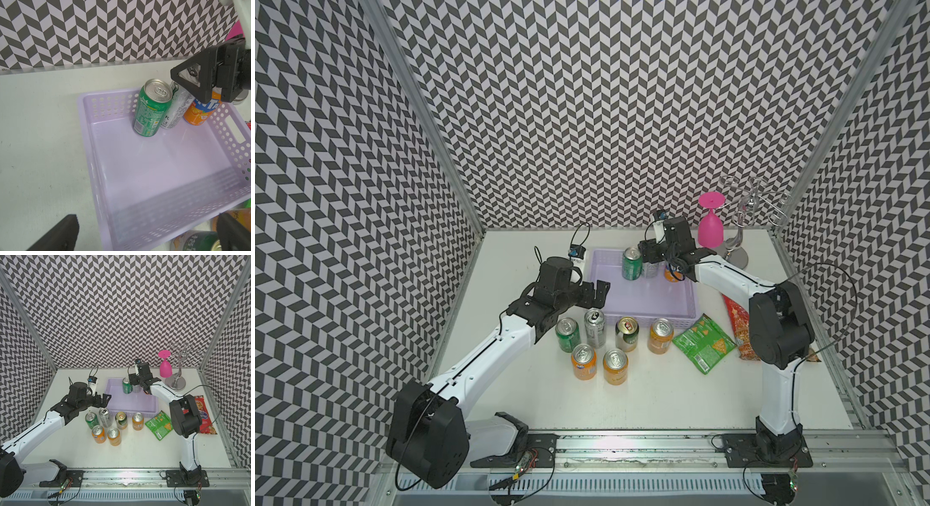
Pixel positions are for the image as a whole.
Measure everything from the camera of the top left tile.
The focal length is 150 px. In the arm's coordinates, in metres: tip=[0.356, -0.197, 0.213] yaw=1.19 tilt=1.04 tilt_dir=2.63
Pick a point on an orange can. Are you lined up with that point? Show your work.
Orange can: pixel (201, 110)
Spot straight below the gripper: (116, 225)
Error right in the image ≈ 0.177 m
Error up in the image ≈ 0.222 m
Image right, in the arm's axes = (cos(yaw), sin(yaw)) = (cos(1.19), sin(1.19)) = (0.372, 0.928)
Image up, in the arm's axes = (-sin(yaw), cos(yaw)) = (-0.928, 0.372)
Move = error right × image right + error up × image up = 0.177 × (0.372, 0.928) + 0.222 × (-0.928, 0.372) = (-0.140, 0.247) m
Goal = tip + move = (0.356, -0.197) + (-0.140, 0.247) = (0.216, 0.050) m
Length of the move = √((-0.140)² + 0.247²) = 0.284 m
Lined up (within 0.02 m)? 0.284 ≥ 0.02, so no
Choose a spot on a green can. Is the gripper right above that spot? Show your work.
Green can: pixel (152, 108)
Spot straight below the gripper: (116, 225)
Error right in the image ≈ 0.043 m
Error up in the image ≈ 0.171 m
Image right, in the arm's axes = (cos(yaw), sin(yaw)) = (cos(1.19), sin(1.19)) = (0.372, 0.928)
Image up, in the arm's axes = (-sin(yaw), cos(yaw)) = (-0.928, 0.372)
Move = error right × image right + error up × image up = 0.043 × (0.372, 0.928) + 0.171 × (-0.928, 0.372) = (-0.143, 0.104) m
Goal = tip + move = (0.356, -0.197) + (-0.143, 0.104) = (0.213, -0.093) m
Length of the move = √((-0.143)² + 0.104²) = 0.177 m
Lined up (within 0.02 m)? 0.177 ≥ 0.02, so no
